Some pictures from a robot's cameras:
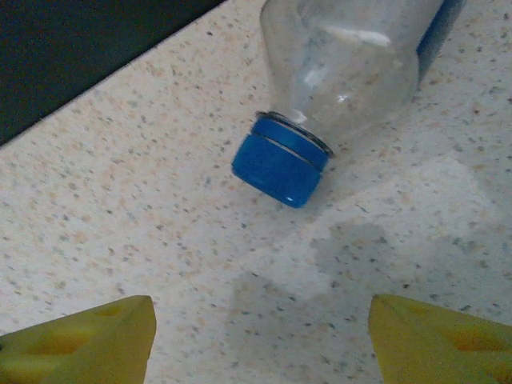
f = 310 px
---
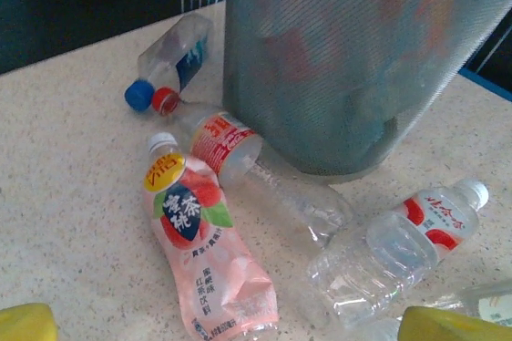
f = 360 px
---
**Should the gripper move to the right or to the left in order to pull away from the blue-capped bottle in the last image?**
Right

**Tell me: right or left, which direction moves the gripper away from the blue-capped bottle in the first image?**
Left

